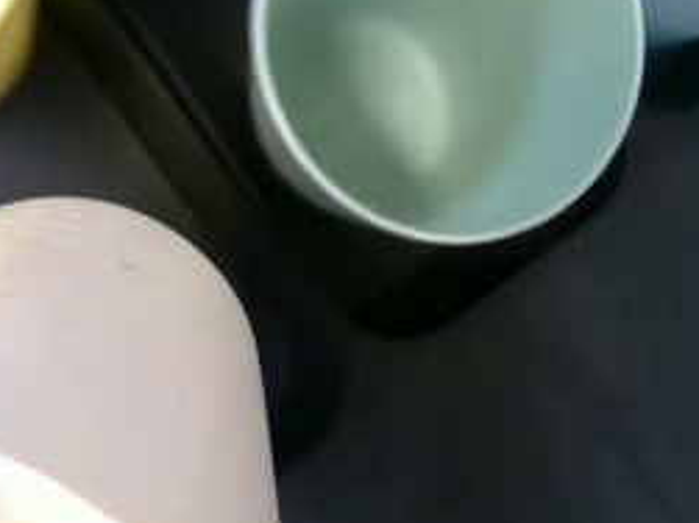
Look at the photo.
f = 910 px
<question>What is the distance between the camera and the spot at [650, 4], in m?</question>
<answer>The spot at [650, 4] sits about 0.220 metres away.</answer>
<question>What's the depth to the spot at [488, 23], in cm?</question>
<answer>Somewhere near 22.3 centimetres.</answer>
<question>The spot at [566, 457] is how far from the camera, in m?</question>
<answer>Roughly 0.269 metres.</answer>
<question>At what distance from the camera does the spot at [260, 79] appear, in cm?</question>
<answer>Roughly 16.5 centimetres.</answer>
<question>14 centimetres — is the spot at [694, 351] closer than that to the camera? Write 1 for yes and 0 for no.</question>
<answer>0</answer>
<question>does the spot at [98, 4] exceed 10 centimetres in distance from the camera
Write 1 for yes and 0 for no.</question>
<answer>1</answer>
